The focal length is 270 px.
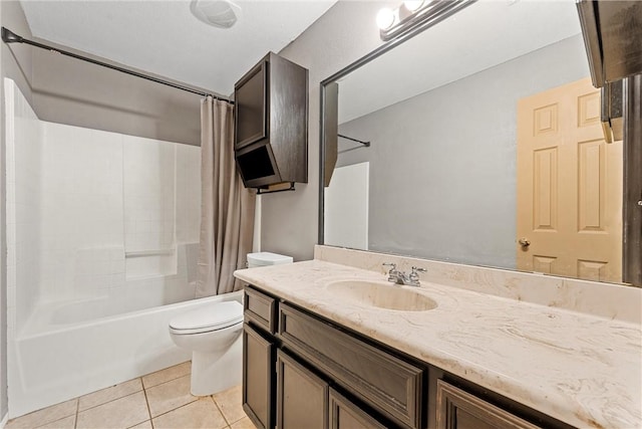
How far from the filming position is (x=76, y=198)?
2209mm

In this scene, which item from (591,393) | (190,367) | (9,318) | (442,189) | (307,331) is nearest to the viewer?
(591,393)

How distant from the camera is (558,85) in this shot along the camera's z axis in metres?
0.88

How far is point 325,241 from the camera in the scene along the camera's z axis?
1.74m

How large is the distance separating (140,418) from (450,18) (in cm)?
252

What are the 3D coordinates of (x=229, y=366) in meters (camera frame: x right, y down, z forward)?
(-0.60, 1.00, 1.78)

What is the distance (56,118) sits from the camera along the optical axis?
7.04 ft

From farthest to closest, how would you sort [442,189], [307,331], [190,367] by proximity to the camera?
[190,367] → [442,189] → [307,331]

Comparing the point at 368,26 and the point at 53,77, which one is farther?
the point at 53,77

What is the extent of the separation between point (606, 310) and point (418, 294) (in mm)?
518

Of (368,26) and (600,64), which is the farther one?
(368,26)

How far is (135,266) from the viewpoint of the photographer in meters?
2.47

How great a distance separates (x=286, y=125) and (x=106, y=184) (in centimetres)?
174

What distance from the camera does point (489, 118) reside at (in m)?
1.05

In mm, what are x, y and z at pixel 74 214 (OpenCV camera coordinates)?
(-2005, 0, 2199)

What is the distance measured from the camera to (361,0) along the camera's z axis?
1.52 metres

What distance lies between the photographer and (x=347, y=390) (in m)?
0.83

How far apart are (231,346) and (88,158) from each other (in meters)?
1.96

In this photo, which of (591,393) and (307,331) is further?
(307,331)

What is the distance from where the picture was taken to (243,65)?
7.73ft

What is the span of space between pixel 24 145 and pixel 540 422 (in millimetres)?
2668

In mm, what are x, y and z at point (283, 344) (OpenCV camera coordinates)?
(-156, 537, 1120)

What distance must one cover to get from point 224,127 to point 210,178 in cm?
46
